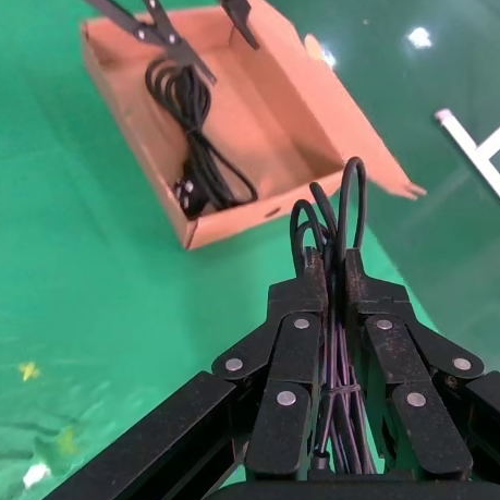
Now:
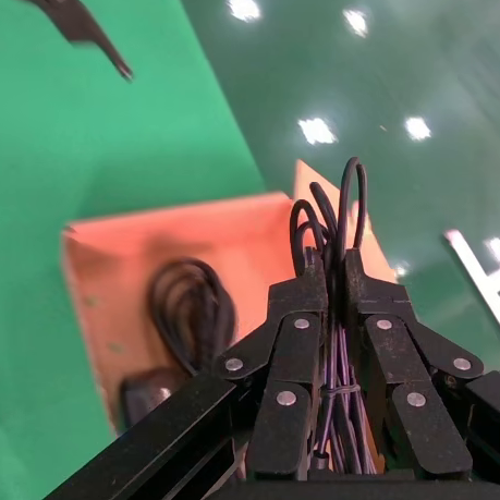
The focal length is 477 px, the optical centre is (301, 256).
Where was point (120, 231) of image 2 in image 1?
[118, 28]
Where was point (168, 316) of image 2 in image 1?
[163, 93]
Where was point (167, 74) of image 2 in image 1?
out of view
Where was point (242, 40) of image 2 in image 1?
out of view
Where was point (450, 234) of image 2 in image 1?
[441, 113]
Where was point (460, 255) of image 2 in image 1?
[450, 131]
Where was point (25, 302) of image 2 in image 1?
[66, 82]
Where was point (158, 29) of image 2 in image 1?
out of view
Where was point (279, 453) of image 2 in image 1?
on the gripper
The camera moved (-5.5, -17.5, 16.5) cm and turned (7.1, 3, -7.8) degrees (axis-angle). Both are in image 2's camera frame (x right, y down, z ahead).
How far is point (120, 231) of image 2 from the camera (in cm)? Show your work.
In image 1: (118, 28)
Lens distortion: small
Corrected for the turn = (118, 28) rotated by (-7.1, -3, 7.8) degrees = (127, 70)
Disparity in y = 70 − 231 = -161 px
Pixels from centre = 70 − 256 = -186 px
Depth = (focal length × move down − pixels from centre × move ahead) ÷ disparity = (477 × (-17.5) − (-186) × 16.5) ÷ (-161) = (-8347.5 − (-3069)) ÷ (-161) = -5278.5 ÷ (-161) = 32.8 cm
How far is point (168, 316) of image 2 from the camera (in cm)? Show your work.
In image 1: (163, 93)
Lens distortion: small
Corrected for the turn = (163, 93) rotated by (-7.1, -3, 7.8) degrees = (160, 136)
Disparity in y = 136 − 316 = -180 px
Pixels from centre = 136 − 256 = -120 px
Depth = (focal length × move down − pixels from centre × move ahead) ÷ disparity = (477 × (-17.5) − (-120) × 16.5) ÷ (-180) = (-8347.5 − (-1980)) ÷ (-180) = -6367.5 ÷ (-180) = 35.4 cm
